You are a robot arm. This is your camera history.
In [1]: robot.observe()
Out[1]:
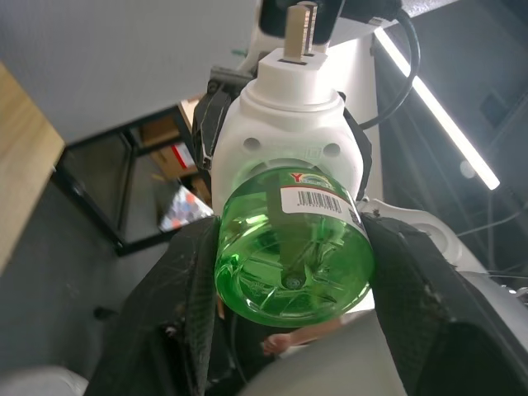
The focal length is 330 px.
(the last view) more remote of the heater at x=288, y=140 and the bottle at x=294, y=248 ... the heater
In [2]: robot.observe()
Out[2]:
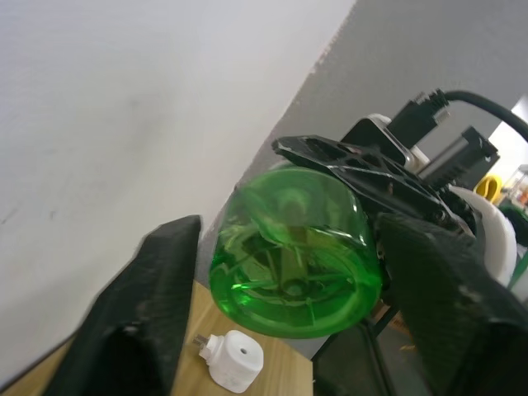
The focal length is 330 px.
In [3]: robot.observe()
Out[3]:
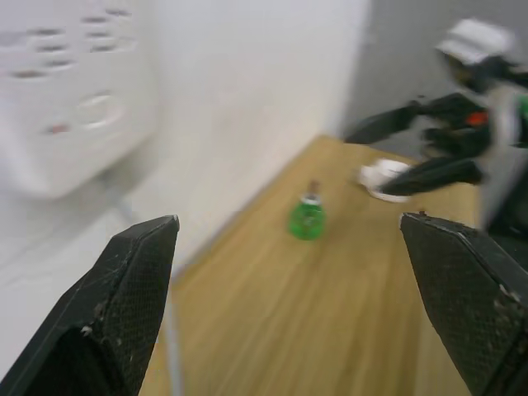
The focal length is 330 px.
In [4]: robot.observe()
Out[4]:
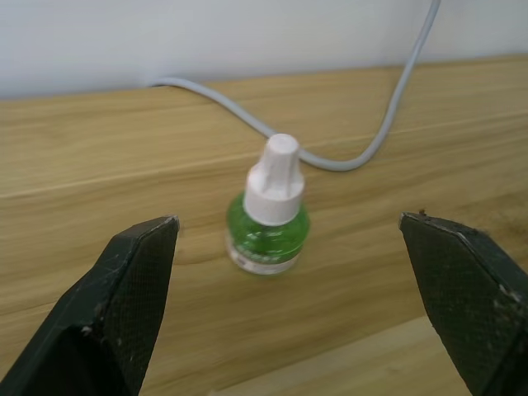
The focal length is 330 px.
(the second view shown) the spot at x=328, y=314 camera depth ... 0.09 meters
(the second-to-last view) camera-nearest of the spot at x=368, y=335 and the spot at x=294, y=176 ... the spot at x=368, y=335
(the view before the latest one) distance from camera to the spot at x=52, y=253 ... 0.20 meters
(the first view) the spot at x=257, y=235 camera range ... 0.08 meters
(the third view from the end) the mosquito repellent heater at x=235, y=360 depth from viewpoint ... 0.36 meters
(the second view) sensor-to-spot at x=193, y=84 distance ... 0.26 meters
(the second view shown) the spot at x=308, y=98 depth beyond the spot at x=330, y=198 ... 0.53 meters
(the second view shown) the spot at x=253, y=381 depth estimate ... 0.40 meters
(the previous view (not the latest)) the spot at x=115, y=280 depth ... 0.06 meters
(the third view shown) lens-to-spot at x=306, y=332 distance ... 0.30 meters
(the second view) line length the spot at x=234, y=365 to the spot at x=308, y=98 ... 0.48 meters
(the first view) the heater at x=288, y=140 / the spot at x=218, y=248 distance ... 0.04 meters
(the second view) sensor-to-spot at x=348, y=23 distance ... 0.60 meters
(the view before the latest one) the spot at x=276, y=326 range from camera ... 0.31 meters
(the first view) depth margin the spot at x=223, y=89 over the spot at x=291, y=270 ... 0.08 meters
